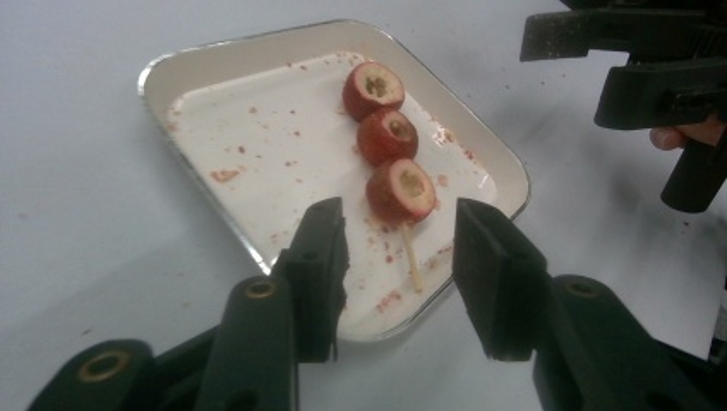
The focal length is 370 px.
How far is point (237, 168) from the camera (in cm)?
15.9
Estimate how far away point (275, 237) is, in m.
0.148
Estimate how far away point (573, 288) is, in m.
0.068
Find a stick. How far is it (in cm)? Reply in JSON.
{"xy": [405, 226], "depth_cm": 17.0}
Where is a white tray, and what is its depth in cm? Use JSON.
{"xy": [240, 96], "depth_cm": 18.1}
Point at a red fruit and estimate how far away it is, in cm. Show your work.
Location: (374, 88)
Opposite edges: (343, 97), (398, 79)
Size in the image = √((398 − 343)² + (97 − 79)²) = 58 px
Real size ≈ 3.2 cm
Distance from the camera = focal length × real size / size in the image = 370 × 3.2 / 58 = 20.4 cm
